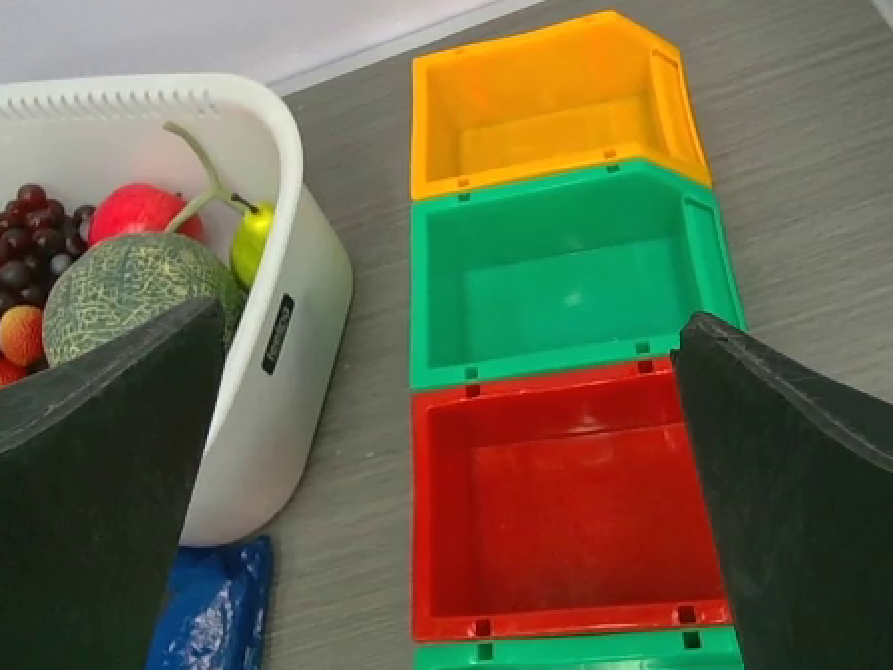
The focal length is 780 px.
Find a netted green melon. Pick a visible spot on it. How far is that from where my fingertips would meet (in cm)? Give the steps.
Where the fingertips would meet: pixel (444, 327), depth ~ 14.9 cm
Netted green melon: pixel (140, 274), depth ~ 45.3 cm
Forward = object depth - fingertip depth = 45.3 - 14.9 = 30.4 cm
Right of the fingertips ~ -18.3 cm
Down from the fingertips ~ 0.6 cm
Total distance = sqrt(forward**2 + right**2 + down**2) = sqrt(30.4**2 + (-18.3)**2 + 0.6**2) = 35.5 cm
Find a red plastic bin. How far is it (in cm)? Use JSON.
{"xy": [561, 523], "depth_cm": 43.0}
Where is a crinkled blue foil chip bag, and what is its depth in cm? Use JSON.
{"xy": [206, 651], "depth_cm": 41.7}
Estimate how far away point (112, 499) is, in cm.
10.4
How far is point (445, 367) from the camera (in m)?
0.413
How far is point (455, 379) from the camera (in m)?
0.407
